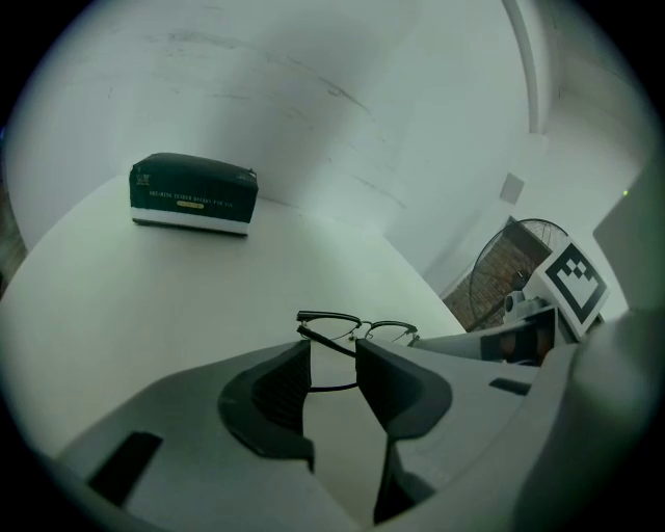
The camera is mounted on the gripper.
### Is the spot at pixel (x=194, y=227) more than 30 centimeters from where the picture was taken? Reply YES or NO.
NO

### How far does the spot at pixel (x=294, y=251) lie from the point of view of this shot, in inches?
9.7 inches

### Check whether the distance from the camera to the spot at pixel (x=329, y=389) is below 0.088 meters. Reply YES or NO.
NO

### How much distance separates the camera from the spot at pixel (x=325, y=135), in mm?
288 millimeters

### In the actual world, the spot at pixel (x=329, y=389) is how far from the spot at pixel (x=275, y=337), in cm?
7.0 centimeters

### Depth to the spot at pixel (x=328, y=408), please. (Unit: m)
0.106 meters

